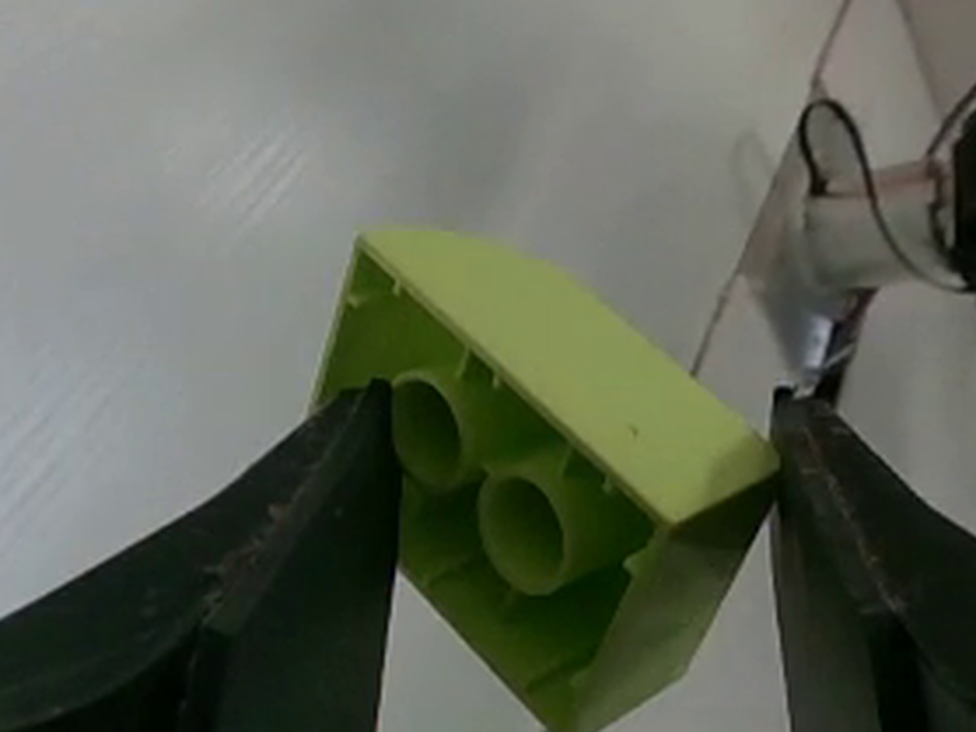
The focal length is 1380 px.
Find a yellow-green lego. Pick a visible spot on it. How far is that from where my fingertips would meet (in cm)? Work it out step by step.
Where the fingertips would meet: at (583, 432), depth ~ 14.9 cm
Yellow-green lego: at (582, 488), depth ~ 13.3 cm
Ahead = object depth - fingertip depth = 13.3 - 14.9 = -1.6 cm
Right of the fingertips ~ 0.1 cm
Down from the fingertips ~ 0.3 cm
Distance = sqrt(ahead**2 + right**2 + down**2) = sqrt((-1.6)**2 + 0.1**2 + 0.3**2) = 1.6 cm
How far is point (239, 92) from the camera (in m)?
0.404
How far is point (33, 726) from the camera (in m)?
0.062
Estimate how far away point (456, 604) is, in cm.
14.4
